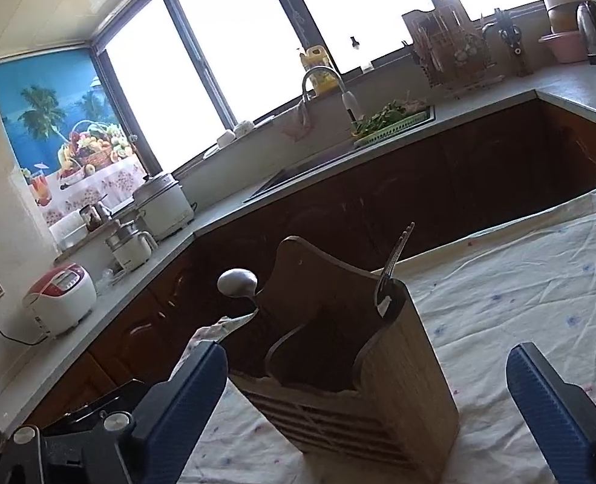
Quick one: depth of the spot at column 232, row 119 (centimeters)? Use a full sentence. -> The camera sees the spot at column 232, row 119 at a depth of 210.6cm.
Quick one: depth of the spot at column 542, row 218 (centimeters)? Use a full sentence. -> The camera sees the spot at column 542, row 218 at a depth of 40.6cm.
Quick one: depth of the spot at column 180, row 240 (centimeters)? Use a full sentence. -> The camera sees the spot at column 180, row 240 at a depth of 156.6cm.
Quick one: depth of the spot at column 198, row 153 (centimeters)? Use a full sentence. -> The camera sees the spot at column 198, row 153 at a depth of 227.3cm.
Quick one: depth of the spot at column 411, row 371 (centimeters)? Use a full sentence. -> The camera sees the spot at column 411, row 371 at a depth of 20.8cm.
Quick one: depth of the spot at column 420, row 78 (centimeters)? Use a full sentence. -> The camera sees the spot at column 420, row 78 at a depth of 146.4cm.
